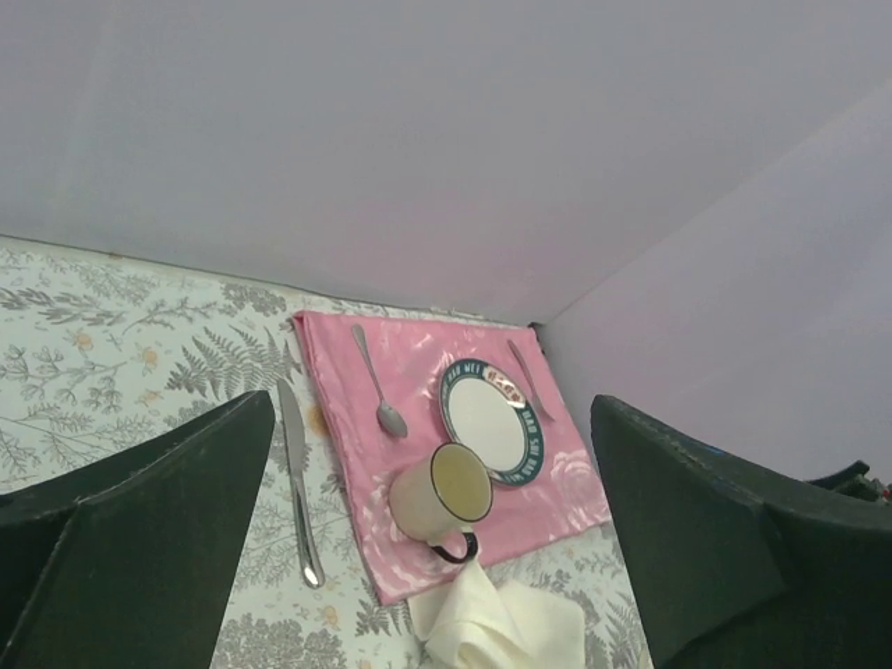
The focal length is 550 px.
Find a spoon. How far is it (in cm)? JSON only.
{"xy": [392, 421], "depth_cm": 67.2}
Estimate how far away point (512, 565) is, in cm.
68.9
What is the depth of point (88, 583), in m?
0.07
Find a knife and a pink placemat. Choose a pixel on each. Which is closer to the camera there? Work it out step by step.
Knife: at (296, 438), depth ≈ 59.0 cm
Pink placemat: at (540, 512), depth ≈ 76.0 cm
Depths: 59.0 < 76.0
Answer: knife
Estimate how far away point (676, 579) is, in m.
0.10
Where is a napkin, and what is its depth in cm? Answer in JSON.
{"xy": [471, 626], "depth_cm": 52.4}
